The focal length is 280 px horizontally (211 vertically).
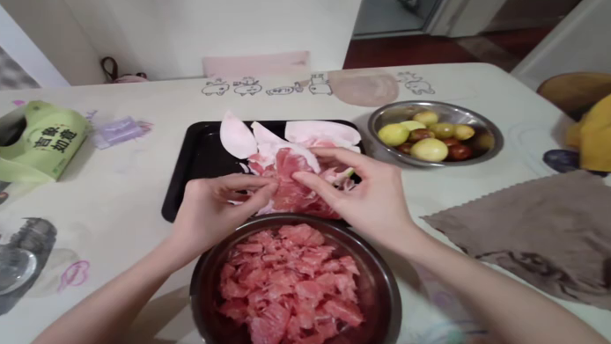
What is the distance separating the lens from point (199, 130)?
1.654 ft

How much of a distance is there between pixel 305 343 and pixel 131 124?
1.868 ft

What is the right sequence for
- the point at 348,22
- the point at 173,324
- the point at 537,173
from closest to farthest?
the point at 173,324 < the point at 537,173 < the point at 348,22

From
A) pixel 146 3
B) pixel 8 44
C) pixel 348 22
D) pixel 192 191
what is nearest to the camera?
pixel 192 191

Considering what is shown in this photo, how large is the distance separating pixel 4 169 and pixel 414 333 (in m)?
0.683

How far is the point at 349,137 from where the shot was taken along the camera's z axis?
0.508 meters

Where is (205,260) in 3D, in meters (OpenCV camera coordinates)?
(-0.117, 0.139, 0.310)

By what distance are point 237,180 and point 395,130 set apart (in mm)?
340

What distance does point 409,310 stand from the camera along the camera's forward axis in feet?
1.227

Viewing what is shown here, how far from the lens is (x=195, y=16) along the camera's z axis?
916 millimetres

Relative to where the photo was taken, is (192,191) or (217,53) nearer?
(192,191)

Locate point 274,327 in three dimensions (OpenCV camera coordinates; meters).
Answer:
(-0.034, 0.214, 0.290)

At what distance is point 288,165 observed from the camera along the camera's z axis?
0.896 ft

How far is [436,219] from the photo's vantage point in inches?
18.20

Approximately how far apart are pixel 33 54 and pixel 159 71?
47.8cm

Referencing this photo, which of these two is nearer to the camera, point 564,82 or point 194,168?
point 194,168

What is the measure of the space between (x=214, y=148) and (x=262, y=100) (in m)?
0.223

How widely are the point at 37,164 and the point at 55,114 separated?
155 millimetres

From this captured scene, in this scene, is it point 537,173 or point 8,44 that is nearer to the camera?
point 537,173

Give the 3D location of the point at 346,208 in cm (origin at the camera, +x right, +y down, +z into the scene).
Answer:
(3.4, 4.3, 26.1)

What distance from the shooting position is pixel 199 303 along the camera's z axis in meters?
0.280

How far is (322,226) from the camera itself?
14.25 inches

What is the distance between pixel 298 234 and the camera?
36.0cm
